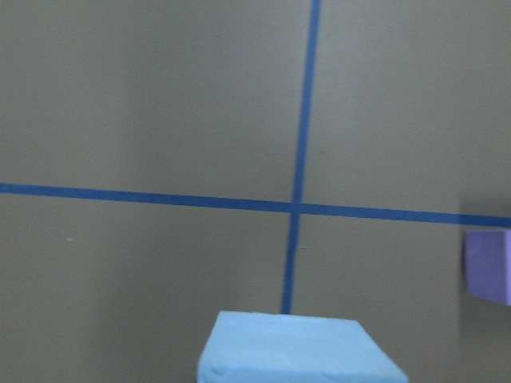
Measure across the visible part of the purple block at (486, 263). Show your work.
Actual size ≈ 5.8 cm
Edges: (486, 230), (486, 300)
Size in the image = 300 - 230 = 70 px
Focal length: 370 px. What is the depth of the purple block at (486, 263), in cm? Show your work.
Distance from the camera = focal length · actual size / size in the image = 370 · 5.8 / 70 = 30.7 cm
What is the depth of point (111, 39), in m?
0.36
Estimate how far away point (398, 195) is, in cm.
34.2
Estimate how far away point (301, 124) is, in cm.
35.0
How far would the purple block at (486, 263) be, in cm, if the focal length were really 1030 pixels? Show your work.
Distance from the camera = focal length · actual size / size in the image = 1030 · 5.8 / 70 = 85.3 cm
